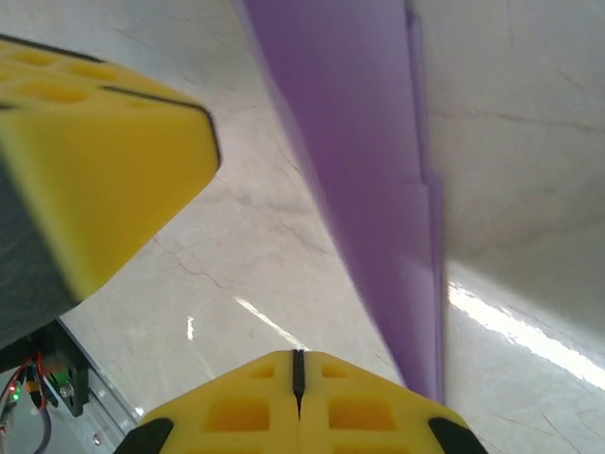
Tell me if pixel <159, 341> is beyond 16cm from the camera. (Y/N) Y.
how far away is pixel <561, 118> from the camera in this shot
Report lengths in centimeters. I'd estimate 9.3cm.
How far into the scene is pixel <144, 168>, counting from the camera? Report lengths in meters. Maybe 0.074m.
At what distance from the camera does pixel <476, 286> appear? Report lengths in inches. Roughly 4.5in.
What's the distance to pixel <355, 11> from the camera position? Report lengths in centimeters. Depth: 11.7cm.
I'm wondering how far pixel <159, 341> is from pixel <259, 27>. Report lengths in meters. Roughly 0.184m in a straight line.
